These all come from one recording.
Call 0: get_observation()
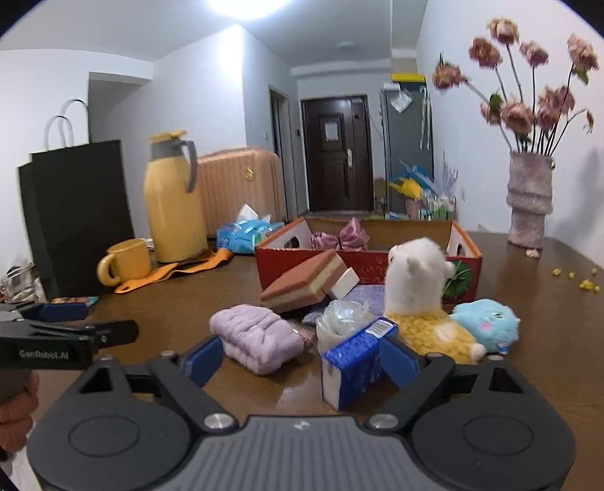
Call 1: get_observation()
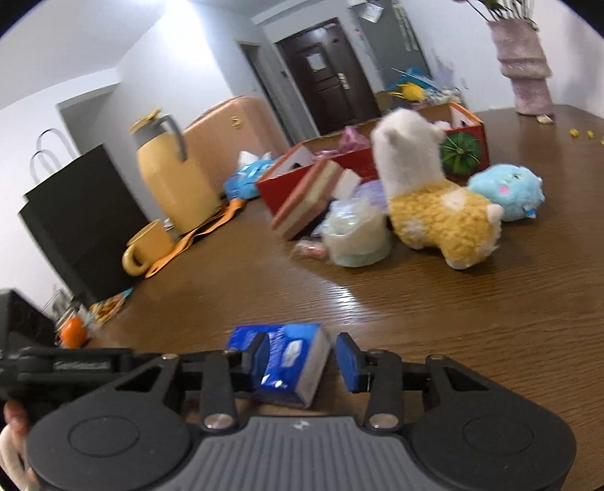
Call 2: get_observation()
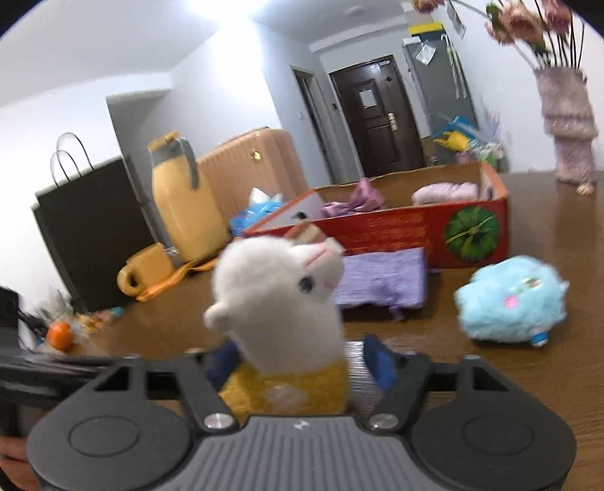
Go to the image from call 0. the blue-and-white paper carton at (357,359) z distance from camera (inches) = 8.0
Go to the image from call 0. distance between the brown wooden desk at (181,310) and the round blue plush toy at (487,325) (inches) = 16.3
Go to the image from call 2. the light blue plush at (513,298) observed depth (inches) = 5.8
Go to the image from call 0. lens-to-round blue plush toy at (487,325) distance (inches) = 9.6
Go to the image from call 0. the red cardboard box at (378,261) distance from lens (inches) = 14.4
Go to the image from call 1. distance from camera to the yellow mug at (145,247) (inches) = 21.5
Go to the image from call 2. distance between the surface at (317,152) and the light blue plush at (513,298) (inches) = 142.6
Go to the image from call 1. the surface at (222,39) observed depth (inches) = 93.5
